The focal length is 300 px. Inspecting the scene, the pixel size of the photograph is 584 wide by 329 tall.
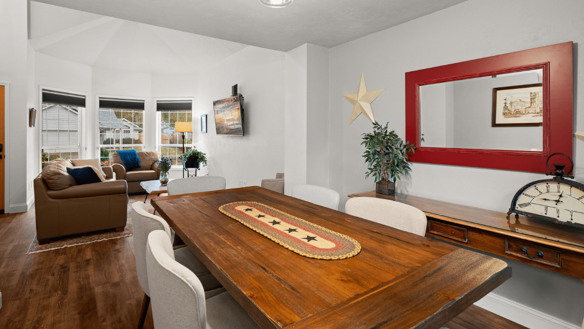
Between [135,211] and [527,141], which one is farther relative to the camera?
[527,141]

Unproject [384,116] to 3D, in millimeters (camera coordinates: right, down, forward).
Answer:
(919, -479, 2947)

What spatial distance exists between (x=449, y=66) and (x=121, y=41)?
631cm

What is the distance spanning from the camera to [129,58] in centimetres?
664

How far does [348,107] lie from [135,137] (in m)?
6.18

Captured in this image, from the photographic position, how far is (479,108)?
224cm

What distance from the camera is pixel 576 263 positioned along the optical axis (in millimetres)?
1446

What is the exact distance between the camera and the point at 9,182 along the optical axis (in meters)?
4.56

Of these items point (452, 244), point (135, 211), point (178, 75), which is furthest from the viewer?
point (178, 75)

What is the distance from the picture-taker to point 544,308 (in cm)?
193

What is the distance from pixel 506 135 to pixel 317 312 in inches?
81.2

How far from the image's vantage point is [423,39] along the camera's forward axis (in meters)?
2.60

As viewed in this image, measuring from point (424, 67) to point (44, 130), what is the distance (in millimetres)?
6851

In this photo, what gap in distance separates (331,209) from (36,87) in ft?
20.8

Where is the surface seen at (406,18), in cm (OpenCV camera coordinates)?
(101, -129, 262)

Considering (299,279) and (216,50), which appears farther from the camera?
(216,50)

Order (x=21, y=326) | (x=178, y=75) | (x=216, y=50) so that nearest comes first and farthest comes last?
1. (x=21, y=326)
2. (x=216, y=50)
3. (x=178, y=75)

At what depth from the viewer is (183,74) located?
748cm

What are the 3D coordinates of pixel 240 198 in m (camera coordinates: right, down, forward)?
(-0.37, 0.25, 2.12)

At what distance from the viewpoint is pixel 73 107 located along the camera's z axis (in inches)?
249

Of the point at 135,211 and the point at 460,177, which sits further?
the point at 460,177

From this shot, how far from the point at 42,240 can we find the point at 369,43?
4196 millimetres

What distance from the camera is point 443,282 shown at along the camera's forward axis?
946 millimetres
